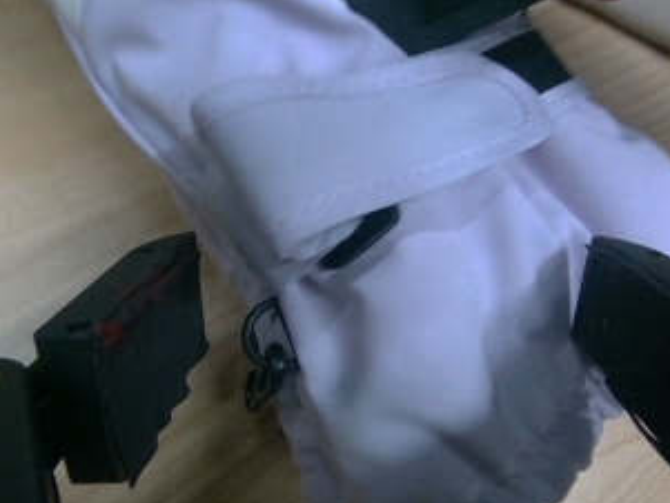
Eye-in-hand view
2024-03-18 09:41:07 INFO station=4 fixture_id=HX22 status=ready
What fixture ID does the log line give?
HX22
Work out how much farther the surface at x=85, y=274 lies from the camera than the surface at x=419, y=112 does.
1.0 inches
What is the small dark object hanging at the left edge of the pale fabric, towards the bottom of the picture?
It is a small black clip with a loop.
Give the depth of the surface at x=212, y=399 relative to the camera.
4.5 inches
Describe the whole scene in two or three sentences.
A pale lilac-white fabric item, probably a winter glove, rests on a light wood-grain surface, with a wide stitched strap across it and black fittings. The dark jaws of a gripper reach in from the left and right, and the left one has a red mark on it.
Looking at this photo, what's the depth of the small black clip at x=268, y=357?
3.5 inches
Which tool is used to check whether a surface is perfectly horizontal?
A spirit level
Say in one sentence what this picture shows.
A pale, whitish-lilac padded item that looks like a winter glove lies on a wooden surface between two black gripper jaws.
